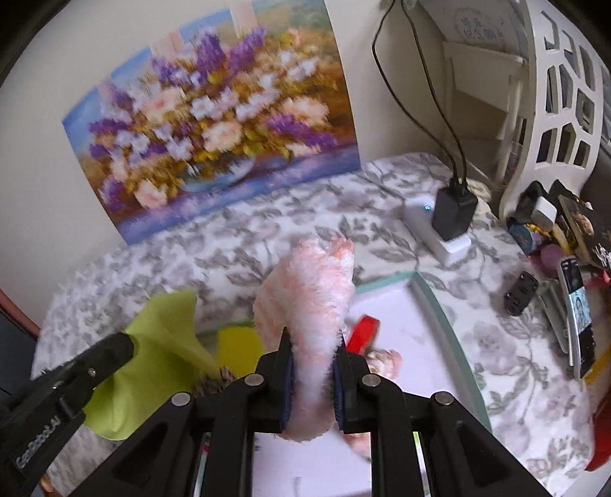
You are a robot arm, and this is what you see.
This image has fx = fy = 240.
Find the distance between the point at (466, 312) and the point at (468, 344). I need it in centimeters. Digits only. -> 4.2
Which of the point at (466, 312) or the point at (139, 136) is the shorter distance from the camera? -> point at (466, 312)
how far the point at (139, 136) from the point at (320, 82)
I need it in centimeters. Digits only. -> 36.0
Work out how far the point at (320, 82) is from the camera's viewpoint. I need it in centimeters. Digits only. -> 35.7
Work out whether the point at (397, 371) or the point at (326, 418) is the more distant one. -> point at (397, 371)
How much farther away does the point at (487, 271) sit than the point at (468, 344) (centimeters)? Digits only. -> 5.3
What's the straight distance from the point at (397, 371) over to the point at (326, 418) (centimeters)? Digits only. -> 14.2
